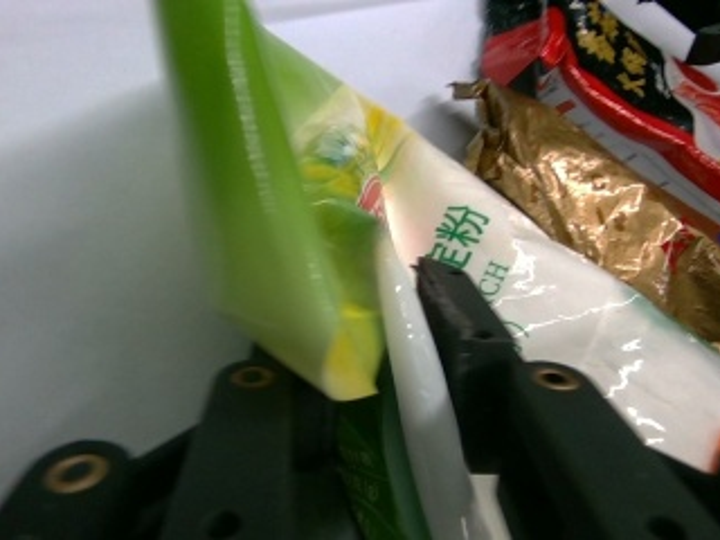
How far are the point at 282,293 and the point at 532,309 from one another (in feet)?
0.220

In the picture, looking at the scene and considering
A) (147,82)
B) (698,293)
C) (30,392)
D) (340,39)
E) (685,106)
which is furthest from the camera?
(685,106)

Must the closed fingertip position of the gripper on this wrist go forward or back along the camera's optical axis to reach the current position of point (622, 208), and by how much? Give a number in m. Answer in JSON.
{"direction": "forward", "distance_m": 0.056}

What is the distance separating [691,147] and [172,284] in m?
0.240

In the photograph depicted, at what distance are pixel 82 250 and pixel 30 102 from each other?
0.154 feet

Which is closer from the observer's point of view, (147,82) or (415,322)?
(415,322)

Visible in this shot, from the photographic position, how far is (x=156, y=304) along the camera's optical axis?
0.372 feet

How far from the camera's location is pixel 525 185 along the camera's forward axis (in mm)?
152

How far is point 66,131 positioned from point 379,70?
129mm

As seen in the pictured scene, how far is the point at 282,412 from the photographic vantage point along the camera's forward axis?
65 millimetres

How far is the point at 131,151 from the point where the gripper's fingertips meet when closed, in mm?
79

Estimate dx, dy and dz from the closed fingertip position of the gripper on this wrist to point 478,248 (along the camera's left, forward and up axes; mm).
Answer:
(-25, 4, 13)

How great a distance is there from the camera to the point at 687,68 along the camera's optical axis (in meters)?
0.317

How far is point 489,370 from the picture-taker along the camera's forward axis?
0.076m

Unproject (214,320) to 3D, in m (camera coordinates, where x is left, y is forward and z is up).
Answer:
(0.036, 0.118, -0.012)

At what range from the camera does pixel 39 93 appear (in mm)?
126

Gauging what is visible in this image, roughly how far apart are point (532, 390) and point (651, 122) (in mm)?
224

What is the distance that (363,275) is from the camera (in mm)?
87

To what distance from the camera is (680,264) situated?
0.174 meters

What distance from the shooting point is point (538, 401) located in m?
0.067

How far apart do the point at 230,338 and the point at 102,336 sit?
0.094 feet

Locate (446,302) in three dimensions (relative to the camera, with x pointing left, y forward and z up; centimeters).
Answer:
(-1.5, 8.7, -0.6)

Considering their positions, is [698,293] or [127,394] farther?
[698,293]

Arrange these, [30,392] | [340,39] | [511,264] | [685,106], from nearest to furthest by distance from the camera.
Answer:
1. [30,392]
2. [511,264]
3. [340,39]
4. [685,106]

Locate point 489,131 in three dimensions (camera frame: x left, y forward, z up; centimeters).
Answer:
(-4.0, 15.6, 4.3)

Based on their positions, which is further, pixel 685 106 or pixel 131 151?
pixel 685 106

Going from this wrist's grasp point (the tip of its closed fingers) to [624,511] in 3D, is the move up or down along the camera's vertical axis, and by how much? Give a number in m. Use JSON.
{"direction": "down", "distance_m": 0.017}
